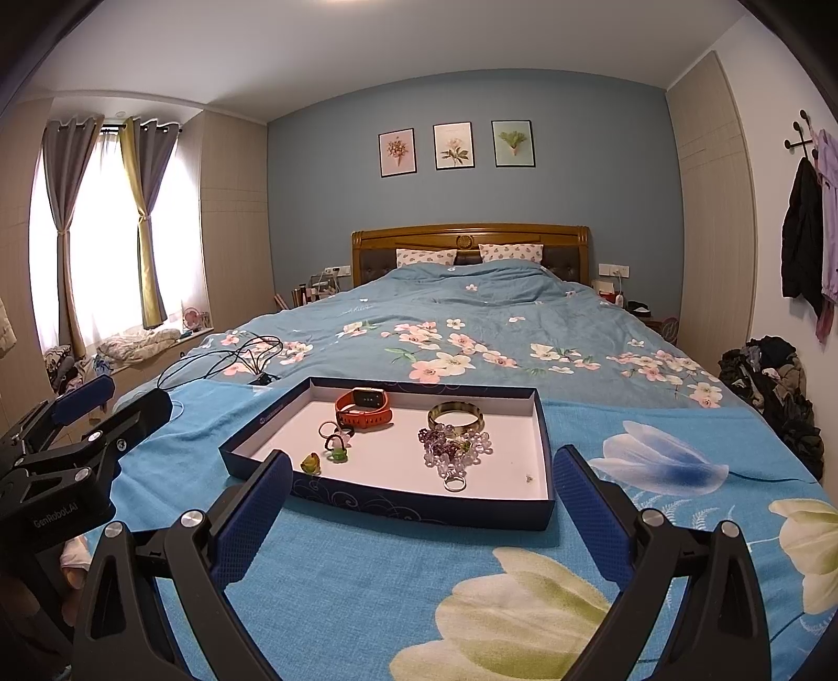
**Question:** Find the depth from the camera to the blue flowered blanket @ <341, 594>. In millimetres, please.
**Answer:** 160 millimetres

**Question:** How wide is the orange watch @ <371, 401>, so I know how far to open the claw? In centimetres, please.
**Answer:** 6.7 centimetres

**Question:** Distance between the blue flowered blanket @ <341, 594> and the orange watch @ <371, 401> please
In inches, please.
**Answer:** 10.0 inches

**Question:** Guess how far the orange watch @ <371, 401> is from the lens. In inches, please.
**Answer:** 15.5 inches

